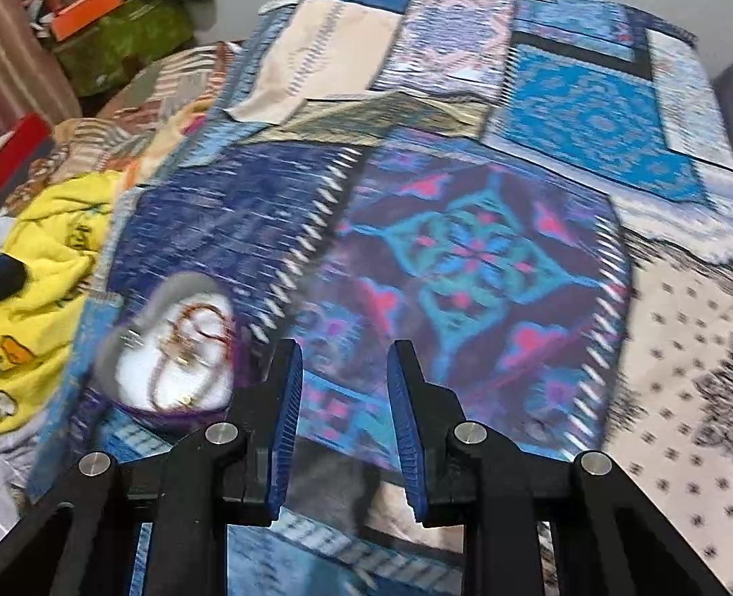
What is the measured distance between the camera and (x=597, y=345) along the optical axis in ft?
0.712

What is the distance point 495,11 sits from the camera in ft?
1.664

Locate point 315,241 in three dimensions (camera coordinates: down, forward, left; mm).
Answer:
(-38, 278, 34)

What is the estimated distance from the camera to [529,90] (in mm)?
461

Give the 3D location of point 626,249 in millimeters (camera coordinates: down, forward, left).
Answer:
(-27, 241, -176)

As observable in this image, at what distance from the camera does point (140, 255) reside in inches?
11.89

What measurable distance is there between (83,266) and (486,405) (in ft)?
1.554

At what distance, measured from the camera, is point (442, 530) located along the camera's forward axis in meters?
0.186

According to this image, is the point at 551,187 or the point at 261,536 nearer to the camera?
the point at 261,536

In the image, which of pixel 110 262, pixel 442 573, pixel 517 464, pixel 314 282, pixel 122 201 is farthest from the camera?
pixel 122 201

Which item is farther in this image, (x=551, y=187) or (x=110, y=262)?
(x=110, y=262)

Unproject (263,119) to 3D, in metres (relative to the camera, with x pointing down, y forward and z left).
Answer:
(-0.211, 0.456, 0.122)

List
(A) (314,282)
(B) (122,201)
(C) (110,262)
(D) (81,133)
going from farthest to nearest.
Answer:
(D) (81,133), (B) (122,201), (C) (110,262), (A) (314,282)

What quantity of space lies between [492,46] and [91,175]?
23.55 inches

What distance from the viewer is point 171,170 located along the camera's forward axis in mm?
393

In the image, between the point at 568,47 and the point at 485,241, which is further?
the point at 568,47

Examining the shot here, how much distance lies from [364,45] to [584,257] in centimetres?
46.5

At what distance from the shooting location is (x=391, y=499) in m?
0.199

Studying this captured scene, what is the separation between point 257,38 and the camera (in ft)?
1.747

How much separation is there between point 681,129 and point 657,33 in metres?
0.203

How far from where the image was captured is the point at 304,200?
0.960 feet

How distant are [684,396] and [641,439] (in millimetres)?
38

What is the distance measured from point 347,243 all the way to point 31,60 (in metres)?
1.806
